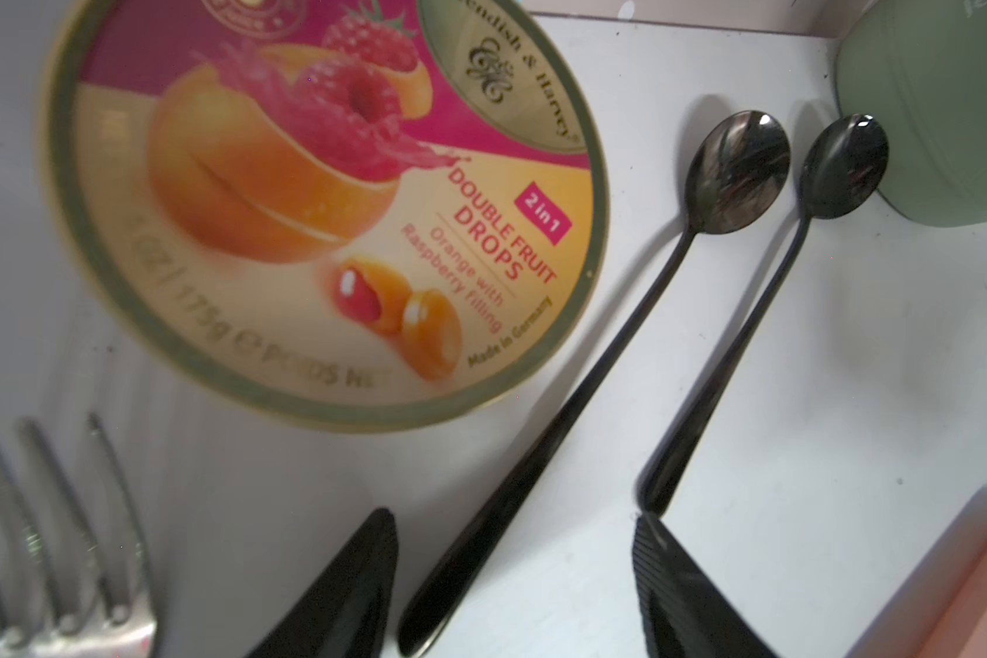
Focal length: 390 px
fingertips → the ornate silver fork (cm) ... 8.3
